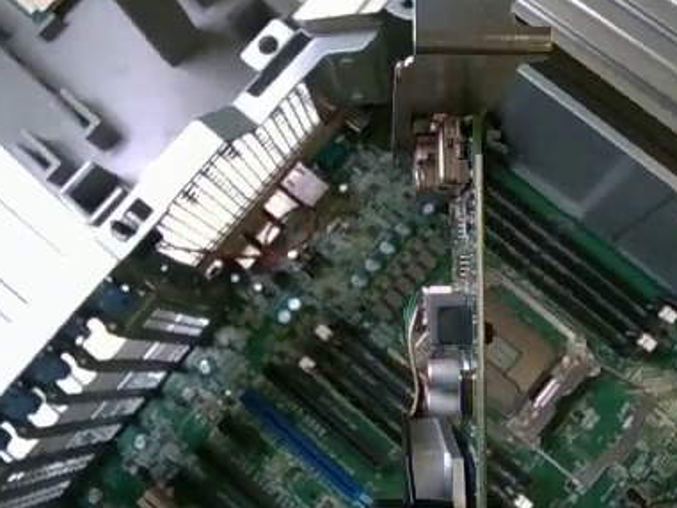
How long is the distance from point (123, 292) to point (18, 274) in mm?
195

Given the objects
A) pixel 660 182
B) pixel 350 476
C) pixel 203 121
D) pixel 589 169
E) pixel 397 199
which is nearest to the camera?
pixel 660 182

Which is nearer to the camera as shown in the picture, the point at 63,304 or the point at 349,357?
the point at 63,304

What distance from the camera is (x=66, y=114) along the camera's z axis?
0.46 metres

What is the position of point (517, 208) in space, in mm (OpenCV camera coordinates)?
(109, -28, 421)

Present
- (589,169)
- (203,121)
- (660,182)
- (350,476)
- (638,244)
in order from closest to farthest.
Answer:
1. (660,182)
2. (203,121)
3. (589,169)
4. (638,244)
5. (350,476)

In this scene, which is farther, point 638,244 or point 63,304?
point 638,244

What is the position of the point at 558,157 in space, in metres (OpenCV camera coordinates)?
(0.114, -0.050, 0.356)

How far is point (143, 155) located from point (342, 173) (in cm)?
13.5

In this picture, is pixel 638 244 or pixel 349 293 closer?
pixel 638 244

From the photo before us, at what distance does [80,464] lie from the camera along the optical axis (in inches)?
16.08

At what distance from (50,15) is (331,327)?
0.29 m

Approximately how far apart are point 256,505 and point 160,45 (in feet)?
0.95

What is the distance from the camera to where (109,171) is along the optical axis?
18.60 inches

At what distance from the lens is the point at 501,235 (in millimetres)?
420

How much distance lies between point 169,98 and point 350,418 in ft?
0.79

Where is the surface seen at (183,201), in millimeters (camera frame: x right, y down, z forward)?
(-73, -25, 337)

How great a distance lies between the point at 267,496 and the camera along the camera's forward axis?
0.41 meters

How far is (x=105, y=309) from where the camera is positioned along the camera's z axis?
0.32 m

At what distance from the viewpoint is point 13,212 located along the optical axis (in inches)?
19.25

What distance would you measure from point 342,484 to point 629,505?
0.17 m

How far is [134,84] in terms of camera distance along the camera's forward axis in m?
0.48

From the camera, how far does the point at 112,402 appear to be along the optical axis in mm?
385
